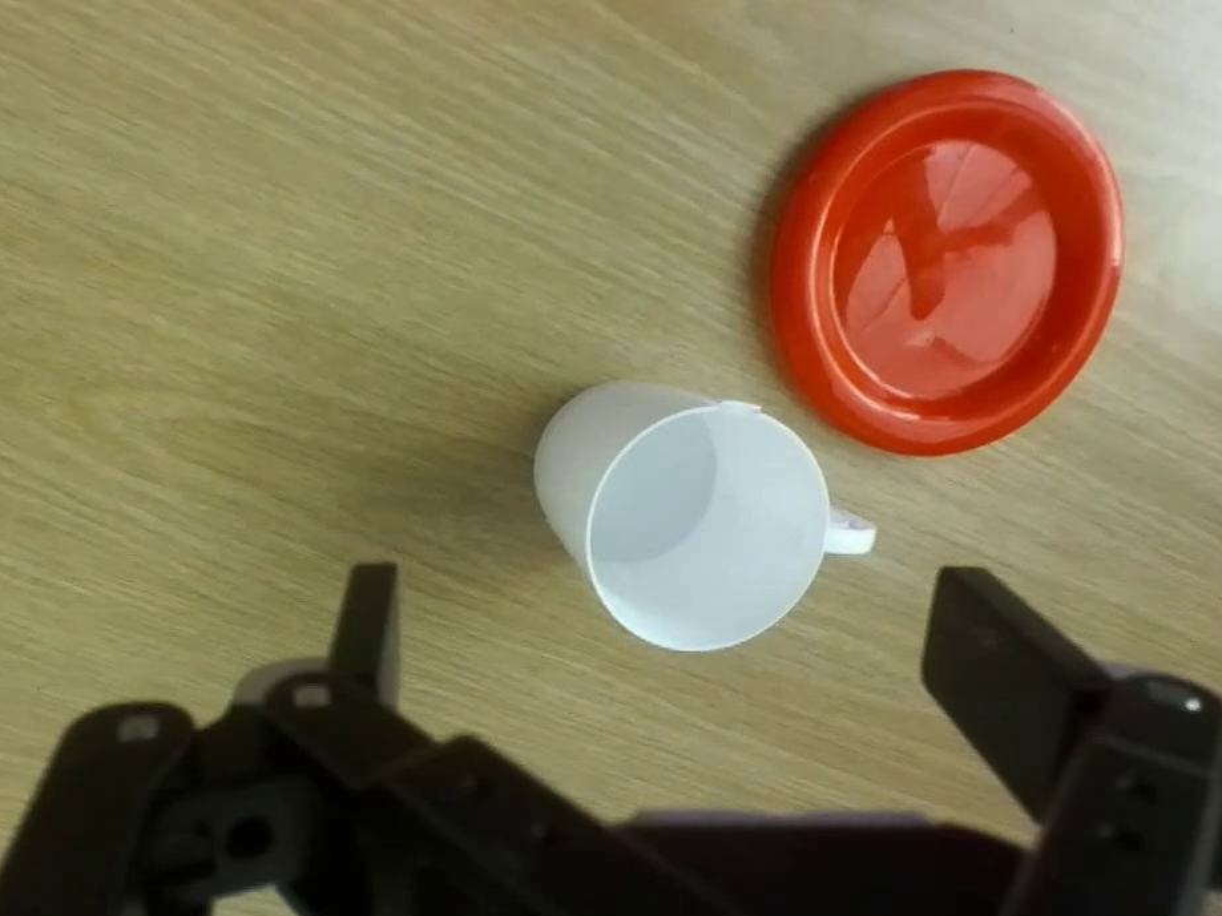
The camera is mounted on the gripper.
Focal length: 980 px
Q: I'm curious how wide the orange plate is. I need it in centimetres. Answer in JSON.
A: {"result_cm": 13.3}
